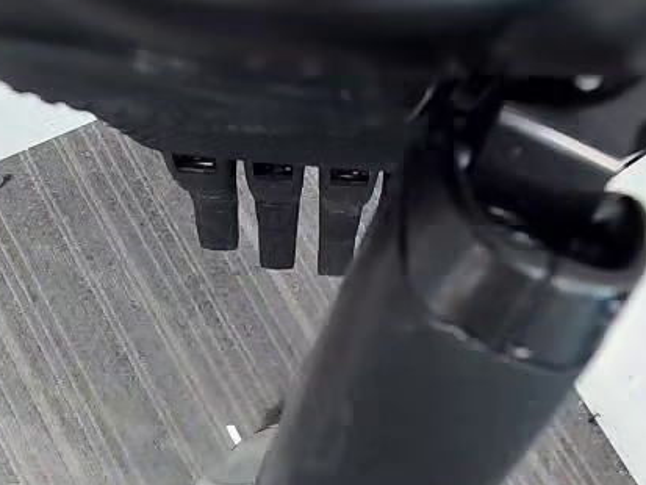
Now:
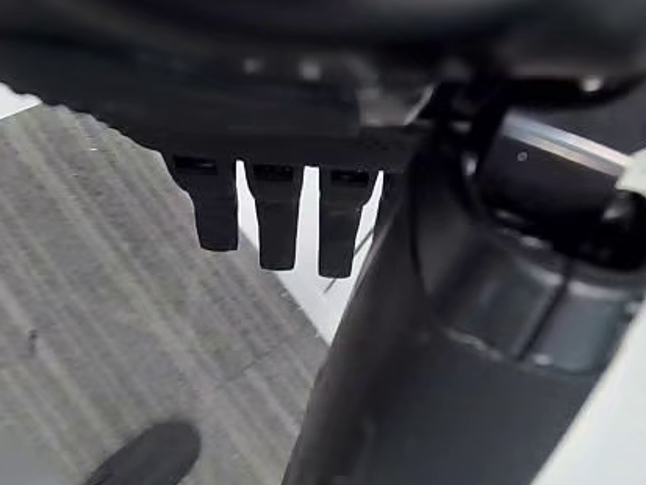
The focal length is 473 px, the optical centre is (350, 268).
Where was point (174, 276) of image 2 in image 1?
hidden
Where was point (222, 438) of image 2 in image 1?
hidden
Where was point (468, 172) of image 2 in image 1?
on the gripper
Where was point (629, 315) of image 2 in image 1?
on the gripper
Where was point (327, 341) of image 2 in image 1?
hidden
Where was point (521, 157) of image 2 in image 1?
on the gripper
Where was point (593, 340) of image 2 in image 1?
on the gripper
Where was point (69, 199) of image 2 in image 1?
hidden
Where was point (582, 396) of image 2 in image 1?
on the gripper
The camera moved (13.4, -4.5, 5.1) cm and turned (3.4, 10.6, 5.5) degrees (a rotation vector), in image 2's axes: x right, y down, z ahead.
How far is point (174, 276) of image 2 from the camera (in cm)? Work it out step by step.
In image 1: hidden, so can't triangulate
Depth by eye ≈ 60.8 cm
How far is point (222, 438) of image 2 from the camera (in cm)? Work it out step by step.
In image 1: hidden, so can't triangulate
Depth by eye ≈ 57.1 cm
